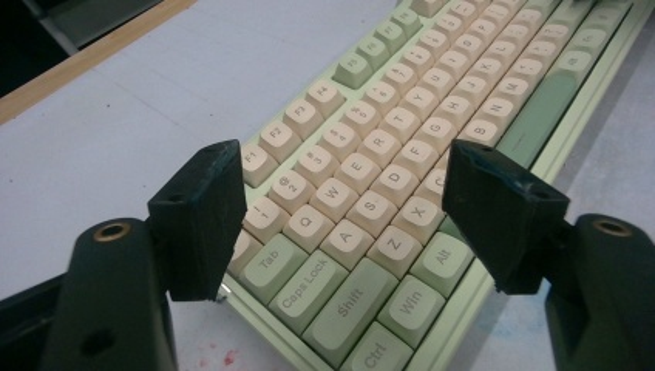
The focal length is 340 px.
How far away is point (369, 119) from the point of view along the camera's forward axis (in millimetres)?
178

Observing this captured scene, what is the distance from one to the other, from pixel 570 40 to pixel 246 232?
0.218 m

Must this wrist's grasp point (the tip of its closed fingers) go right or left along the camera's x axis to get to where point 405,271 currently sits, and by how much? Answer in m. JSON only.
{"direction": "right", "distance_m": 0.027}

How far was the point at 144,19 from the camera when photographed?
15.57 inches

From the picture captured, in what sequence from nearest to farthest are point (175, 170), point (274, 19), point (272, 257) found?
point (272, 257)
point (175, 170)
point (274, 19)

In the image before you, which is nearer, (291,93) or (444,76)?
(444,76)

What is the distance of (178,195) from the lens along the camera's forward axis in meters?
0.076

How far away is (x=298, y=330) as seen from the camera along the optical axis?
13.1 cm

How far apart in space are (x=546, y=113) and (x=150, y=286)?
18.7 cm

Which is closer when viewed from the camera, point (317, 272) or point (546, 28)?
point (317, 272)

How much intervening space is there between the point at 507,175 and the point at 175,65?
308mm

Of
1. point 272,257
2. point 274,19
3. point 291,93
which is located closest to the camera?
point 272,257

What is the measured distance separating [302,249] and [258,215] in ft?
0.083

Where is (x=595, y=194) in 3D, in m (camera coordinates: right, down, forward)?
(0.136, 0.004, 0.169)

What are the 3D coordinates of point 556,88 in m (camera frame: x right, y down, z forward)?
(0.121, -0.051, 0.176)

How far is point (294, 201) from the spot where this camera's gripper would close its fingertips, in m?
0.055

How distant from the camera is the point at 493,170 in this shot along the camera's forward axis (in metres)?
0.087

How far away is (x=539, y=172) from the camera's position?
15.8 cm

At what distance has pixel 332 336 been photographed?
123 mm

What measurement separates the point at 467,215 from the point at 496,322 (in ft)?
0.245

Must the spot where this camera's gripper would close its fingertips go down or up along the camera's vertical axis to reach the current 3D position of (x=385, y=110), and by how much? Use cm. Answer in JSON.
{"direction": "up", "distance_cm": 3.7}

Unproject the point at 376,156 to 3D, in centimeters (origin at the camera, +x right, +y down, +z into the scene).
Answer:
(2.4, -1.5, 16.8)

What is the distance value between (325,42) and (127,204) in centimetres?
19.9

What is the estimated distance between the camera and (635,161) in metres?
0.175

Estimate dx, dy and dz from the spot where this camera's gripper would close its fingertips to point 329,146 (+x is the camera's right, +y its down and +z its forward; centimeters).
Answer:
(-0.4, -1.6, 6.4)

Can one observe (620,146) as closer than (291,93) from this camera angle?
Yes

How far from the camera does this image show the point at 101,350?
5.0cm
